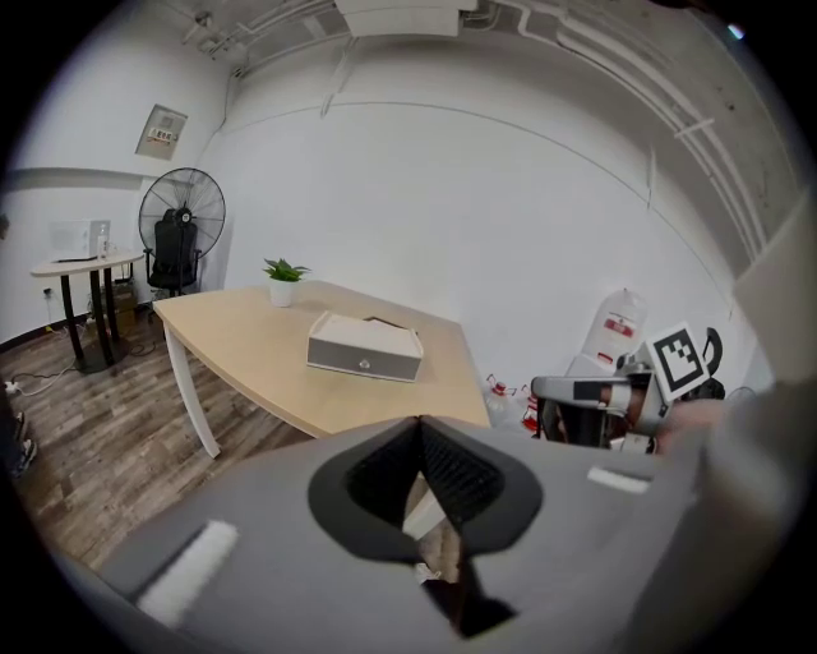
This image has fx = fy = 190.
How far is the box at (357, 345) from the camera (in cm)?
39.0
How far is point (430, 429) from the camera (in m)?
0.100
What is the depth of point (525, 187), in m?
0.917
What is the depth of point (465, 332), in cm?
120.0
